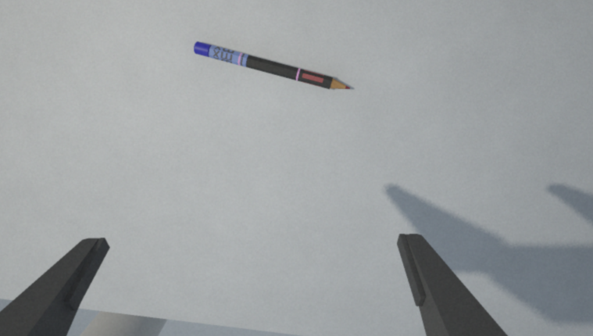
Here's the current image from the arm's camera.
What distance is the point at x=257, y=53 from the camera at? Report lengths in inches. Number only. 10.8
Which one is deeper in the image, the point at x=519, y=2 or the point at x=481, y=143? point at x=481, y=143
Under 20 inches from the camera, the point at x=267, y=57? yes
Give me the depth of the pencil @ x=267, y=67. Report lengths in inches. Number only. 10.6
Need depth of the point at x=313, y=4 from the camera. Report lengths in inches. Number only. 10.2
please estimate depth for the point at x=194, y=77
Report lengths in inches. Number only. 11.3
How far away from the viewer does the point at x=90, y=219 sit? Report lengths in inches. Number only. 13.6
